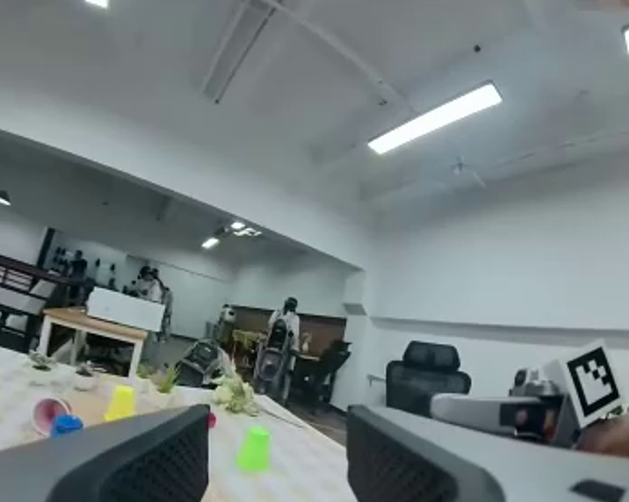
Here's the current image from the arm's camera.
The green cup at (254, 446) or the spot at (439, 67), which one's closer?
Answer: From the camera's viewpoint, the closer of the spot at (439, 67) and the green cup at (254, 446) is the green cup at (254, 446).
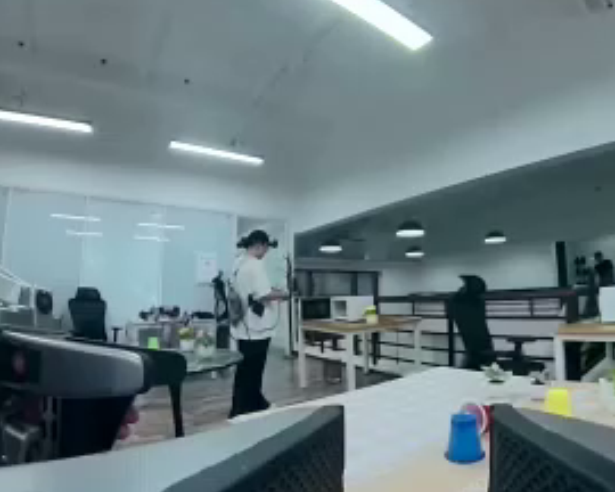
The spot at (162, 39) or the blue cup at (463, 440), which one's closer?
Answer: From the camera's viewpoint, the closer of the blue cup at (463, 440) and the spot at (162, 39) is the blue cup at (463, 440).
